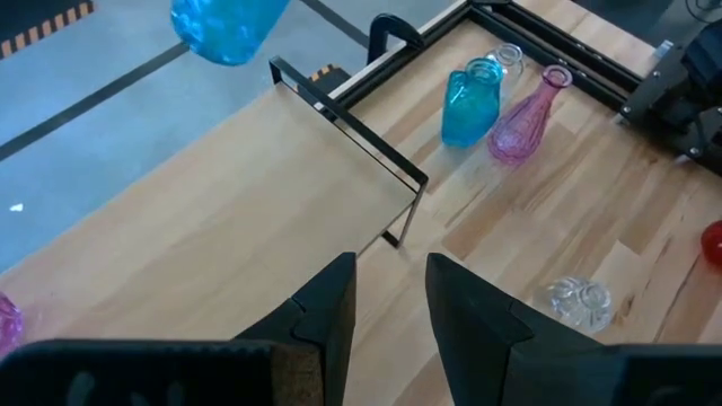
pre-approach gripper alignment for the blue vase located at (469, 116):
Right: 13 cm, up: 0 cm.
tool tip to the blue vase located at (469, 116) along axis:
39 cm.
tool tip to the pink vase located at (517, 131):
45 cm.
